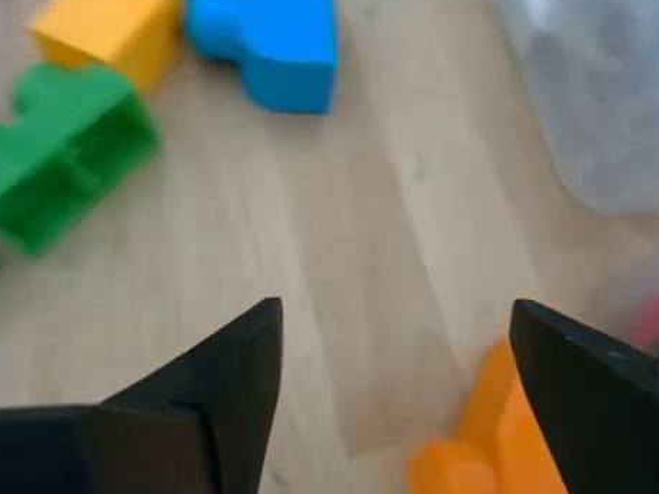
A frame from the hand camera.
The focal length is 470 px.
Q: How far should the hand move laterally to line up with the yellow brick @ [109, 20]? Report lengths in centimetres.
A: Left by 10.0 cm.
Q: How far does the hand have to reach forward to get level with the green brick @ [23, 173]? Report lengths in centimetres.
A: 3.9 cm.
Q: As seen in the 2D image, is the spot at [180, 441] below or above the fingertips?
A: Below.
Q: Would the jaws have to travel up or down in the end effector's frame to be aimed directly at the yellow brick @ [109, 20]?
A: Up.
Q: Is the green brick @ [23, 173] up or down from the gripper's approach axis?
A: Up.
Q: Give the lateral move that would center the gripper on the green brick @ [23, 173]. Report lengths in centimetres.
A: Left by 11.1 cm.
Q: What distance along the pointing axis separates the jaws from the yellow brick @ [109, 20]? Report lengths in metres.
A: 0.085 m.
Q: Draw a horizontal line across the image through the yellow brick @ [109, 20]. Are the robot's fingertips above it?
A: No.
